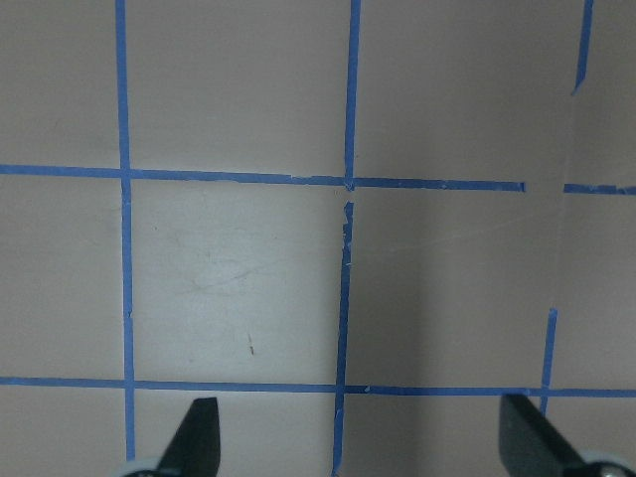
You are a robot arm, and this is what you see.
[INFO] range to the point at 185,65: 47.6 cm
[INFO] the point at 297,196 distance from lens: 49.8 cm
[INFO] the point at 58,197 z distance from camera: 49.2 cm
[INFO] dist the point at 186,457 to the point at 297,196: 39.8 cm
